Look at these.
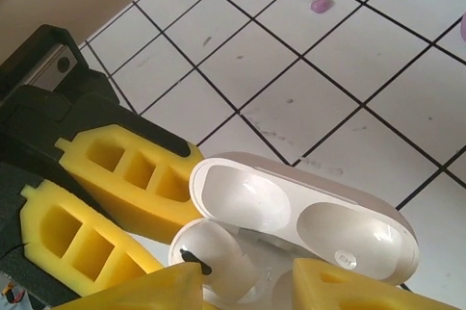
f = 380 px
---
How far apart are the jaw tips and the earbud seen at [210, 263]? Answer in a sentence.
I estimate 1.0 cm.

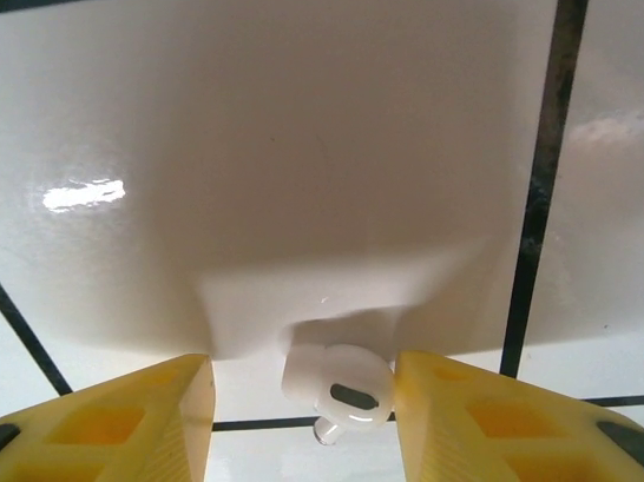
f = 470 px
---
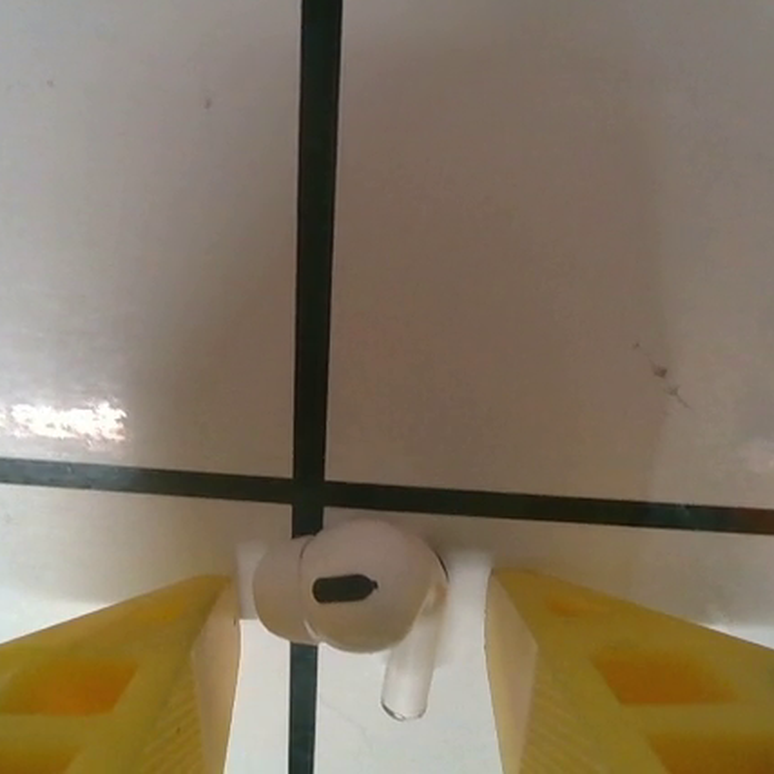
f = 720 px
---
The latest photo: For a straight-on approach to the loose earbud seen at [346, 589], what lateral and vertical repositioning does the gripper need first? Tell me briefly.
Approximately 0.2 cm left and 1.1 cm up.

